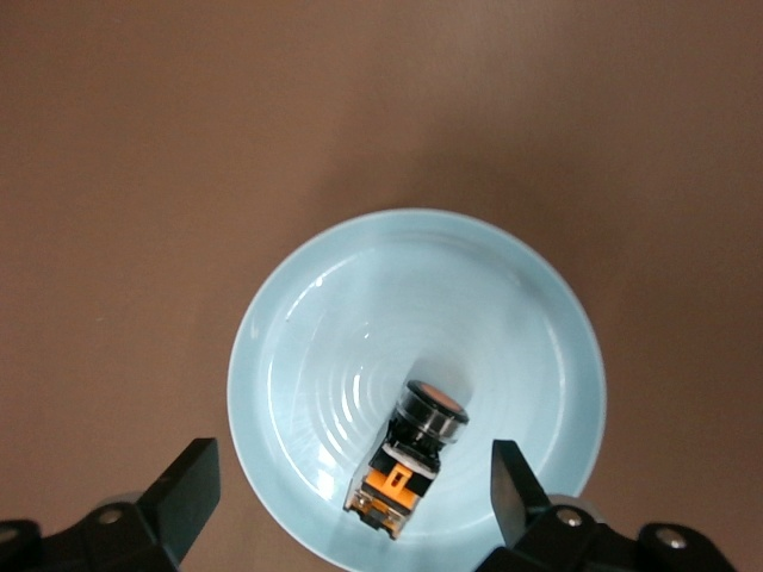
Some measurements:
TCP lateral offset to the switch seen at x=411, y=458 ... right by 1 inch
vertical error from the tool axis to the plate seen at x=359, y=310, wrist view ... up by 2 inches
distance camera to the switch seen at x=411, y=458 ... 8 inches
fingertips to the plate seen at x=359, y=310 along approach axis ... 3 inches
